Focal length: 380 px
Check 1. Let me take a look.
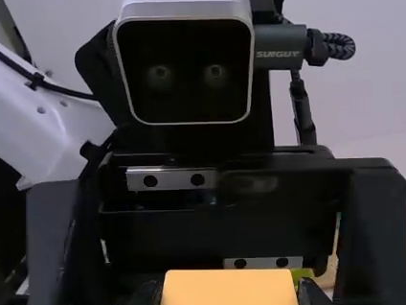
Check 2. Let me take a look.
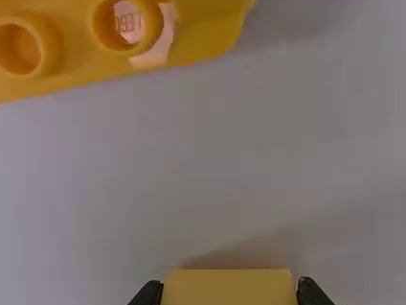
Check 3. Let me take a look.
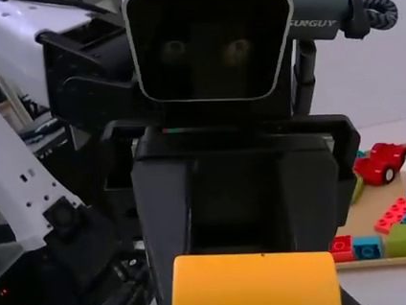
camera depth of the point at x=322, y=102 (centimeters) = 75.1
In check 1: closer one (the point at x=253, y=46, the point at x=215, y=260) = point at x=253, y=46
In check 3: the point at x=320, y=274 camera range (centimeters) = 7.4
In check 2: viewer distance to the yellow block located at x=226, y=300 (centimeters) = 8.3
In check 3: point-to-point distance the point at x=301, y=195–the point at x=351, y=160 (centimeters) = 4.4
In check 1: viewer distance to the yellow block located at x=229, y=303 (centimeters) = 8.3
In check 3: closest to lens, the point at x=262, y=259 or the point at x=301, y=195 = point at x=262, y=259
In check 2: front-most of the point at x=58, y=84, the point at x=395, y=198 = point at x=58, y=84
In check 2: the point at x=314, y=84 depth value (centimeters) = 7.7
